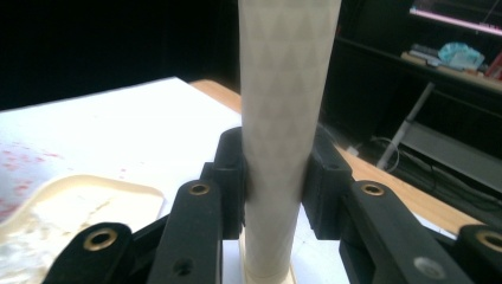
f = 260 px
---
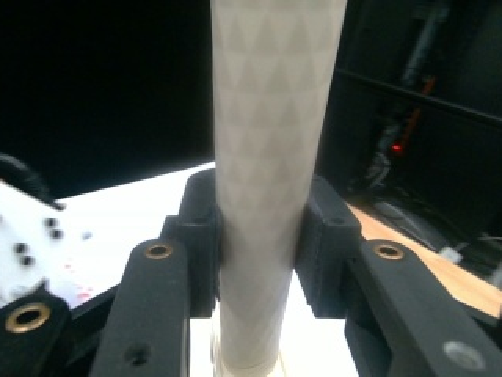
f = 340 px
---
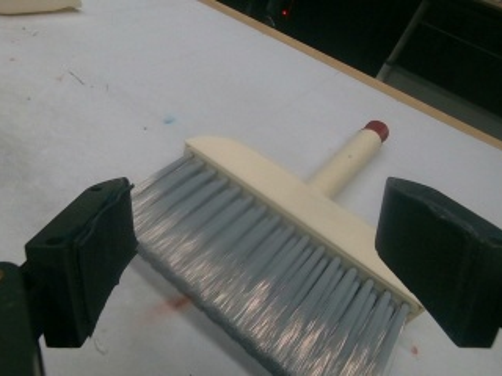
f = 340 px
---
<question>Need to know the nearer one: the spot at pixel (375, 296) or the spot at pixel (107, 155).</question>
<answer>the spot at pixel (375, 296)</answer>
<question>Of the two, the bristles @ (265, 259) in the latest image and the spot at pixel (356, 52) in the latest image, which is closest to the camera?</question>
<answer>the bristles @ (265, 259) in the latest image</answer>
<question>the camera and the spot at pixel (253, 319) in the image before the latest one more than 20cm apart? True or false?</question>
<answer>false</answer>
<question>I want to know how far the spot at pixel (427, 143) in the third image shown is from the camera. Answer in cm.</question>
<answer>35.9cm</answer>
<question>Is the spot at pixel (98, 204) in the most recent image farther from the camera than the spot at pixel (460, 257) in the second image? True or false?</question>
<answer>false</answer>
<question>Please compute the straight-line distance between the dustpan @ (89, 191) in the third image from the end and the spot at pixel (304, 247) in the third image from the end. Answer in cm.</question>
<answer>22.7cm</answer>
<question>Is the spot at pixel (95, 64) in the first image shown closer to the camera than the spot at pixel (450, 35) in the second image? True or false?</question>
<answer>true</answer>
